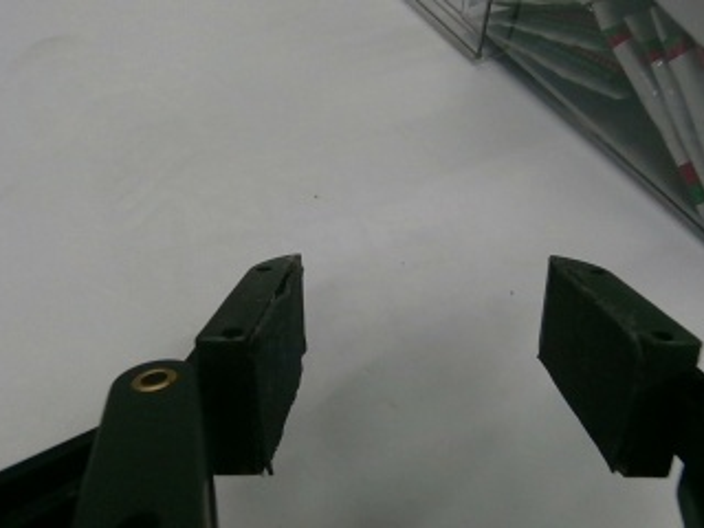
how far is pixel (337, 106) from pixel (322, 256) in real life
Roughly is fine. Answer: I get 69mm.
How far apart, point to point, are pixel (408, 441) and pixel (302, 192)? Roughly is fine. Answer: roughly 85mm
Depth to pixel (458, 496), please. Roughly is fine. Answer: That's 107mm.
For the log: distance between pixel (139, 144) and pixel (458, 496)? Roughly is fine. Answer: About 151mm.
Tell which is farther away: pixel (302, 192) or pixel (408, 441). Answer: Pixel (302, 192) sits farther back.
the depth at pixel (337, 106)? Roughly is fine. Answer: 182mm, roughly.
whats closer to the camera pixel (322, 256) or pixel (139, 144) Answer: Pixel (322, 256), by the look of it.
